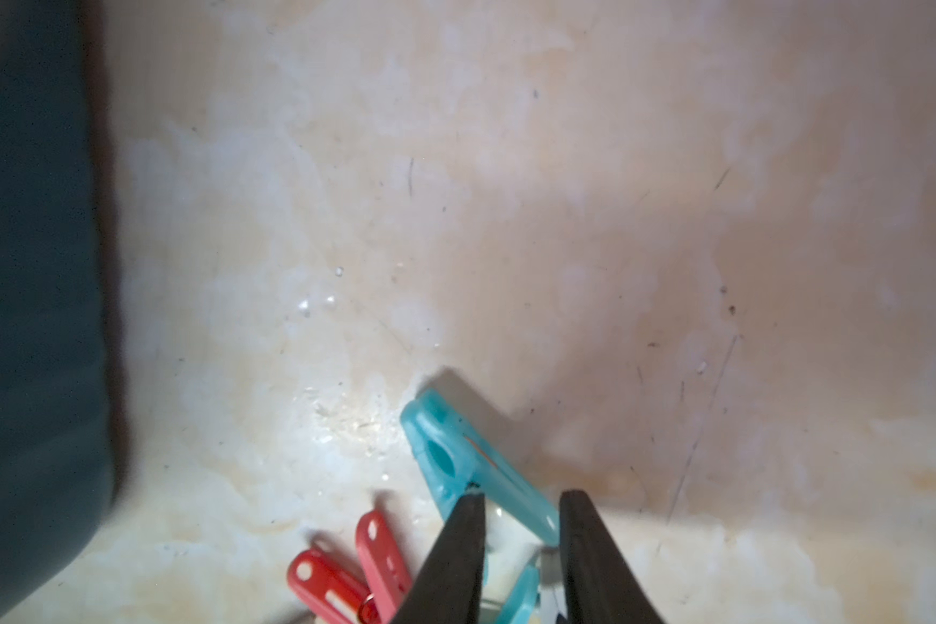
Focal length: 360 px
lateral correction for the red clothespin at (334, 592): Left
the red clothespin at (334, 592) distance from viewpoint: 4.5 inches
